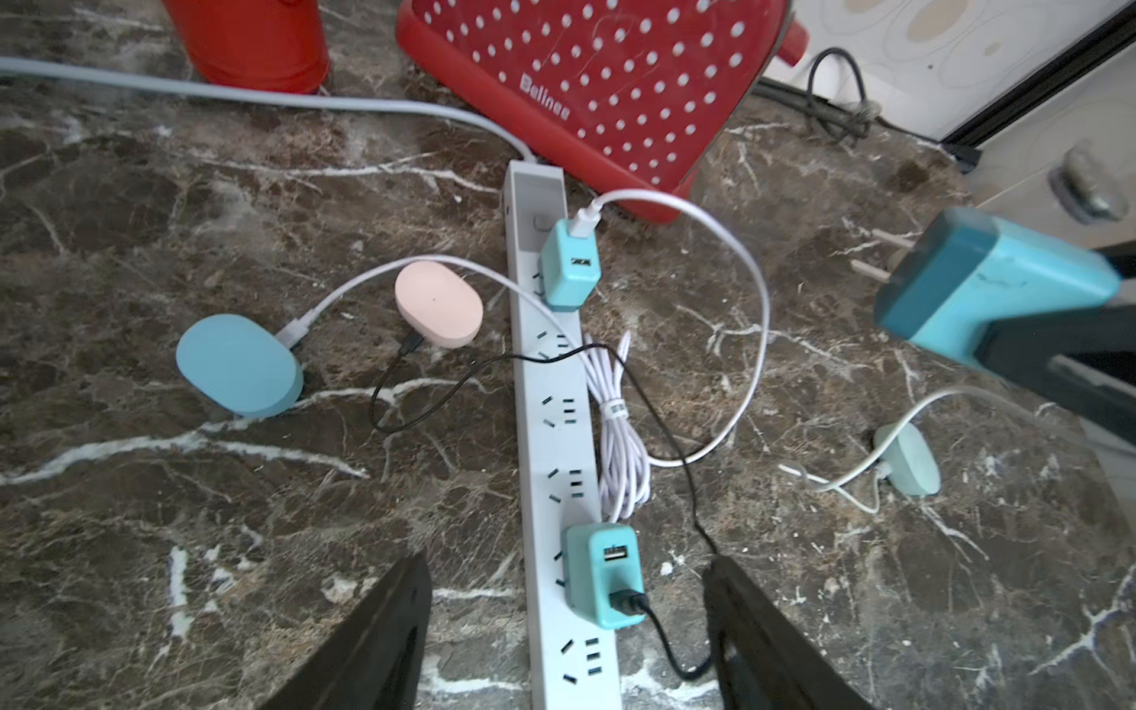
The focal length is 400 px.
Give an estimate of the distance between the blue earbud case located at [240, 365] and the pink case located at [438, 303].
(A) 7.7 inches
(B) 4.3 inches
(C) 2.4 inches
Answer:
(B) 4.3 inches
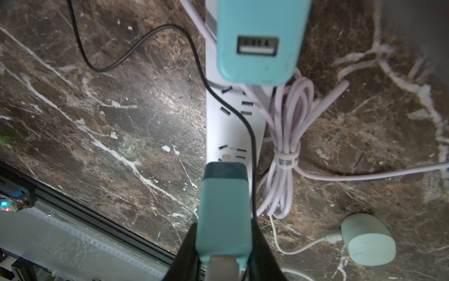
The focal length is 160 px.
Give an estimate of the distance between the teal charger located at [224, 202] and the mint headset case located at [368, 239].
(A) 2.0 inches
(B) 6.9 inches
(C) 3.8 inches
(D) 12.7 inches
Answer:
(B) 6.9 inches
